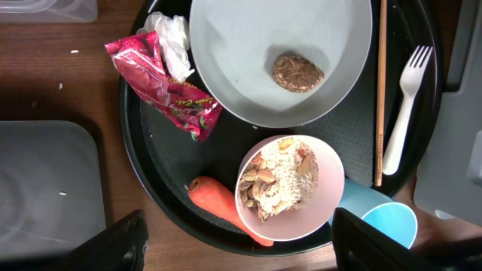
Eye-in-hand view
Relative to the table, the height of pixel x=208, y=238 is 18 millimetres.
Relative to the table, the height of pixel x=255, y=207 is 23 millimetres.
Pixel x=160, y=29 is 42 millimetres above the table.
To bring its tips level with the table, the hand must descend 183 millimetres.
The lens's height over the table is 265 millimetres.
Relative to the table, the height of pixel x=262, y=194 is 37 millimetres.
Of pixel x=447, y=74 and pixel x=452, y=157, pixel x=447, y=74 is lower.
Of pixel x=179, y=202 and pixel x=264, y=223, pixel x=264, y=223 is higher.
